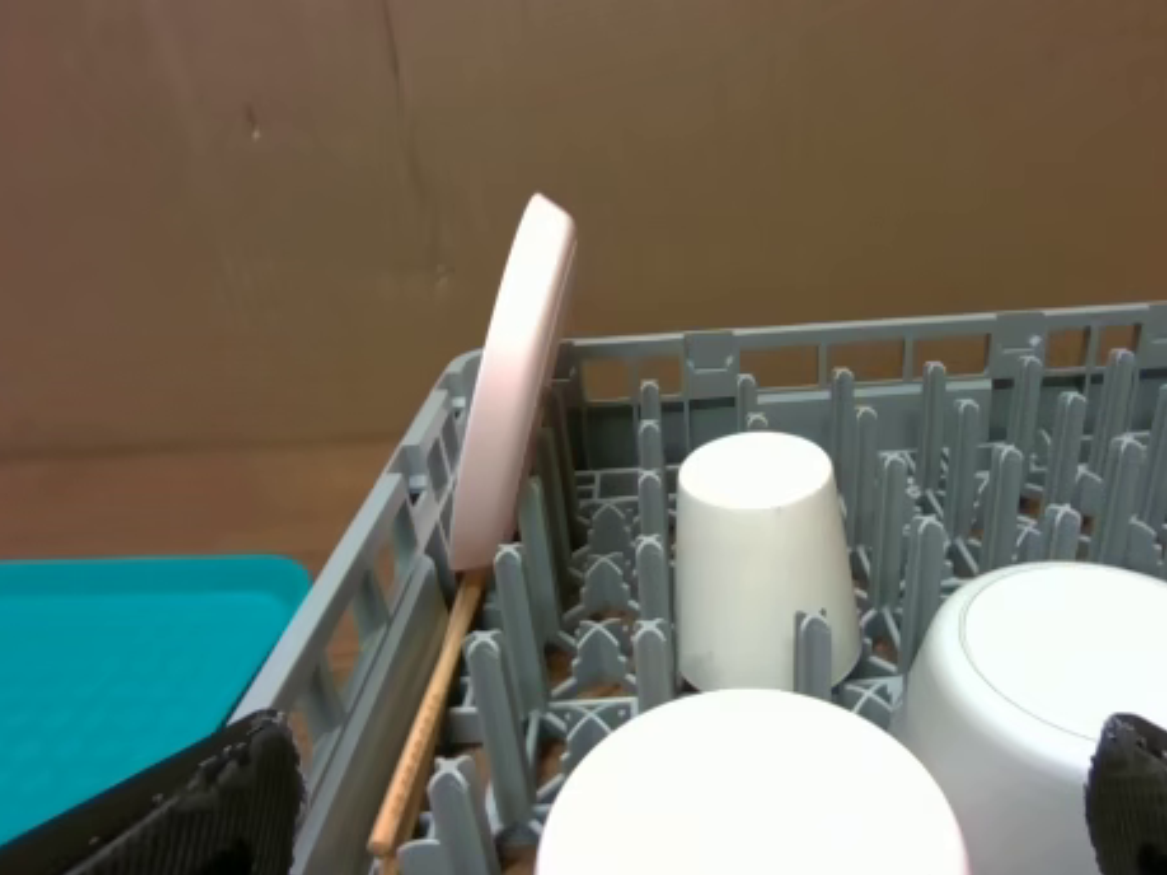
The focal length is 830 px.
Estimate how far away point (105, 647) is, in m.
0.413
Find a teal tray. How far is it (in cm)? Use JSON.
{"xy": [69, 665], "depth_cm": 40.2}
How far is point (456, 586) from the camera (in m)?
0.387
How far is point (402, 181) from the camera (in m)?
0.551
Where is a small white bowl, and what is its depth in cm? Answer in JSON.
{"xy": [746, 805], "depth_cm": 19.1}
